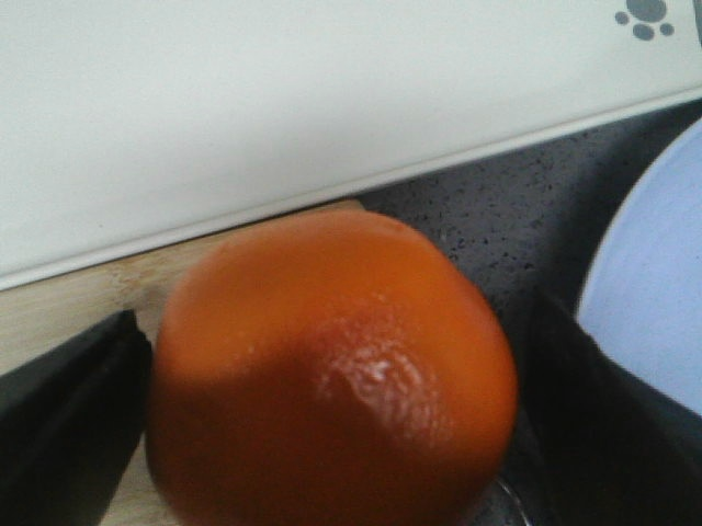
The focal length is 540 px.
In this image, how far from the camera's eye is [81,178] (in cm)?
16.3

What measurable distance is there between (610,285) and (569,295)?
2.1 centimetres

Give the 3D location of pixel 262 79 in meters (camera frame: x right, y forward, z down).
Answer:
(-0.029, 0.176, -0.052)

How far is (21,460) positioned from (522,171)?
0.156m

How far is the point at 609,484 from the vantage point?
0.077m

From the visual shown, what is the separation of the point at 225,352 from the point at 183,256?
0.069 m

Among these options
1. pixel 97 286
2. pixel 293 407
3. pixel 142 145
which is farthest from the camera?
pixel 142 145

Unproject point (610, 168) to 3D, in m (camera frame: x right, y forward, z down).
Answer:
(0.086, 0.180, -0.023)

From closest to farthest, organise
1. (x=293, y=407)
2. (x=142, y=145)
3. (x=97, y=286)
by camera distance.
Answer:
(x=293, y=407) → (x=97, y=286) → (x=142, y=145)

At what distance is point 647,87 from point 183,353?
173 mm

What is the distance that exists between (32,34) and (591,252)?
194mm

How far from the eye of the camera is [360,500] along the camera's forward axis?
77 millimetres

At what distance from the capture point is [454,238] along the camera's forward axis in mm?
171

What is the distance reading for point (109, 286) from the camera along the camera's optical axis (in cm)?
14.4

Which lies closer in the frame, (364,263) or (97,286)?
(364,263)

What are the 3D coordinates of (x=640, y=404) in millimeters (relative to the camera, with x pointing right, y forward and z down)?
(39, 73, 22)

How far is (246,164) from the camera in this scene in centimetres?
16.7

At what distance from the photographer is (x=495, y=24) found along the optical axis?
0.608 feet

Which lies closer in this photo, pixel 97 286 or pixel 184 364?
pixel 184 364

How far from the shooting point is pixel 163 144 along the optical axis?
6.60 inches

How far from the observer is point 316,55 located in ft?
0.587

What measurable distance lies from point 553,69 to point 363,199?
0.079 m

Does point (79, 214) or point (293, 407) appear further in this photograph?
point (79, 214)
